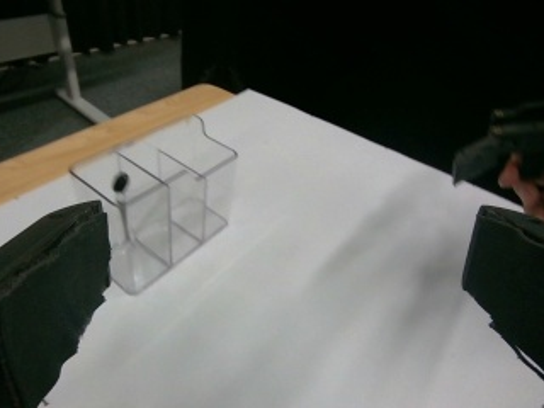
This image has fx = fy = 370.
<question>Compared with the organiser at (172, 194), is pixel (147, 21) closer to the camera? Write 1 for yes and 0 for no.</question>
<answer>0</answer>
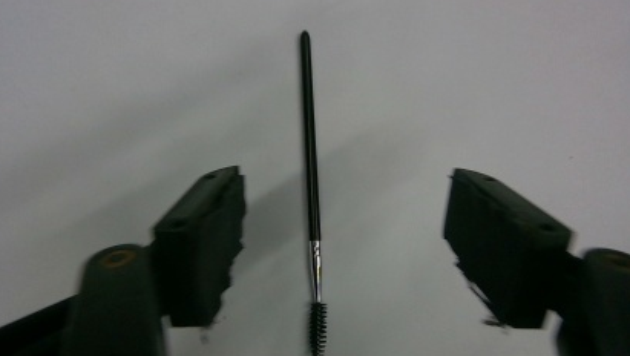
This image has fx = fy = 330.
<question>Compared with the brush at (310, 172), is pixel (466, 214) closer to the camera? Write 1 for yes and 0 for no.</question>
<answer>1</answer>
